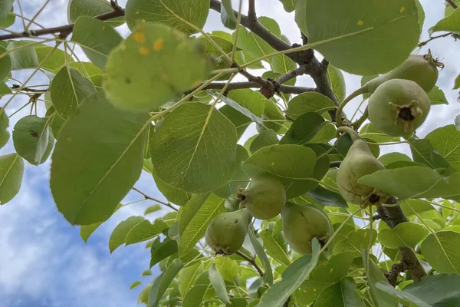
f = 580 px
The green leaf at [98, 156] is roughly 6 centimeters across.
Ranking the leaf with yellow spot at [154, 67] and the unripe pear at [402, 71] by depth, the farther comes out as the unripe pear.
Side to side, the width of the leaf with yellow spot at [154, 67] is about 4 centimeters.
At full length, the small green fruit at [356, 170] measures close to 4 centimeters.
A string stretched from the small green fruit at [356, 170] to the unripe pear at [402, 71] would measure 7 centimeters.
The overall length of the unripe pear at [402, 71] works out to 6 centimeters.
